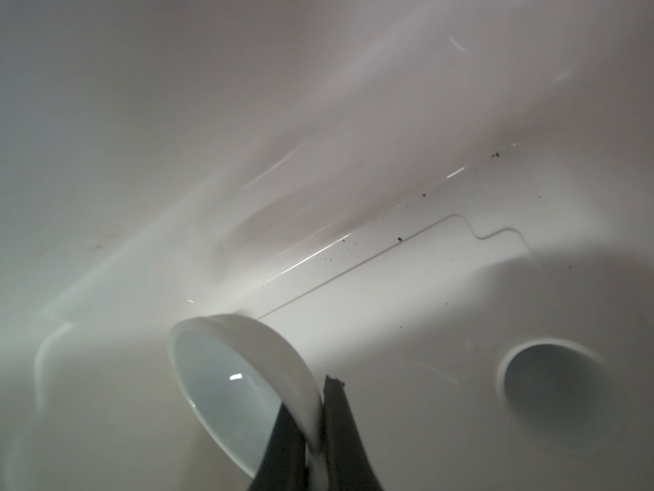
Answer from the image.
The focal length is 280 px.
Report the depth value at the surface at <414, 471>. Estimated at 17 centimeters.
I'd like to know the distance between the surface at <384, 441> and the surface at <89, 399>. 18 centimeters
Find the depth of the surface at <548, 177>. Looks like 16 centimeters.
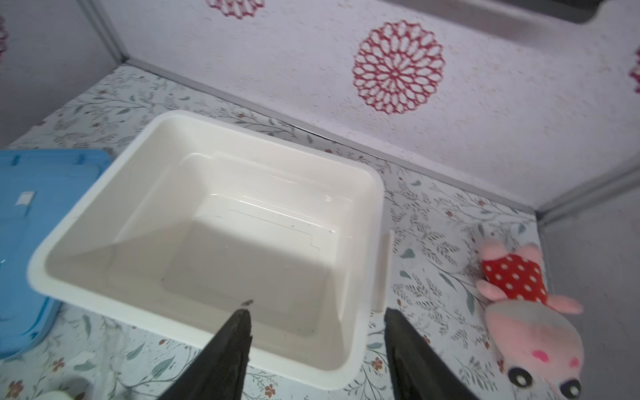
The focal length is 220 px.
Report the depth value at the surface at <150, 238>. Estimated at 33 centimeters.
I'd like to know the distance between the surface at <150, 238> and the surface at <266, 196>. 19 centimeters
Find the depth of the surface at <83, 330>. Looks like 32 centimeters.
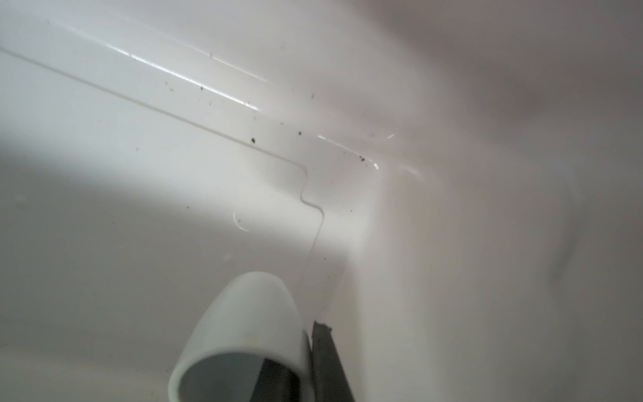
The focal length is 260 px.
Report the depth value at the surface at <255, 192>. Estimated at 16 centimeters.
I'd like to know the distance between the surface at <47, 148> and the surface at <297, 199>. 14 centimeters
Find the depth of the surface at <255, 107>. Looks like 15 centimeters.
